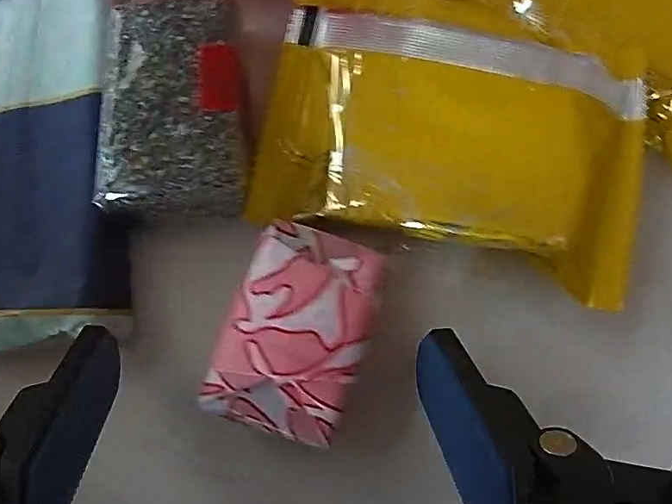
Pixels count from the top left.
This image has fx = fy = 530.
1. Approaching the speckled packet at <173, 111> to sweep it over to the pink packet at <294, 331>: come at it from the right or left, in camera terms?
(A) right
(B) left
B
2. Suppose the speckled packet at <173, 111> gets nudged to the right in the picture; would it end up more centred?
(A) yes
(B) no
A
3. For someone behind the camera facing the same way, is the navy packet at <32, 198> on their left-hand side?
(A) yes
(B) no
A
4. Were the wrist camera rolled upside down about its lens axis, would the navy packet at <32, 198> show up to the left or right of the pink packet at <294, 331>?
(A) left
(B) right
B
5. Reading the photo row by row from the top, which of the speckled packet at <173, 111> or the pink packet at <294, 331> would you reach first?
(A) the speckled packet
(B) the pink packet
A
